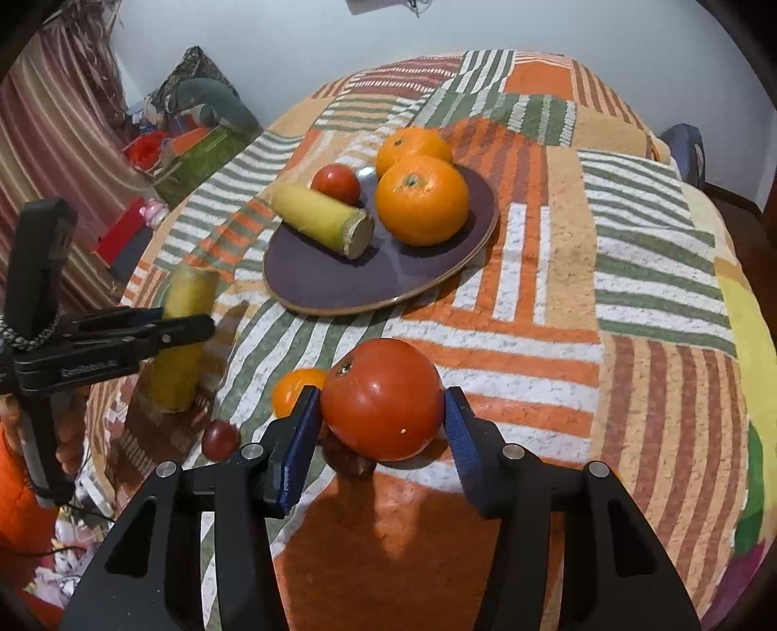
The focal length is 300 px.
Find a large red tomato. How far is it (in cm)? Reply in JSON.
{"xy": [381, 398], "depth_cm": 9.8}
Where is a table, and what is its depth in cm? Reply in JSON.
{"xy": [559, 272], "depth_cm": 16.3}
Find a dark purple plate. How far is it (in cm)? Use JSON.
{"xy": [340, 287], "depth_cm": 20.4}
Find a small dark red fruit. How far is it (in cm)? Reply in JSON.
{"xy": [221, 440], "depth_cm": 14.4}
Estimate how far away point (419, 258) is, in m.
0.198
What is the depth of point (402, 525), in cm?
10.6
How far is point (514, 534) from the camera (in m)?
0.046
